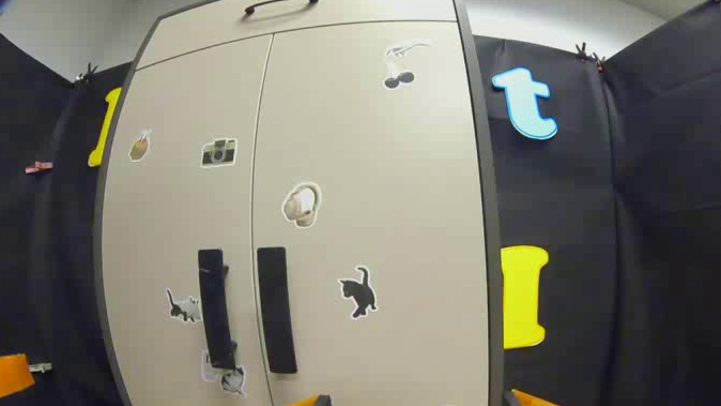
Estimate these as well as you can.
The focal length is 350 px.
The direct distance between the shoe cabinet near <476, 171> and the spot at pixel <517, 21> works out to 90.3 cm.
The direct distance between the spot at pixel <346, 294> and the spot at pixel <484, 315> works out to 14.2 cm.
The direct distance between the spot at pixel <175, 100> and the spot at pixel <335, 136> works out to 27.7 cm.
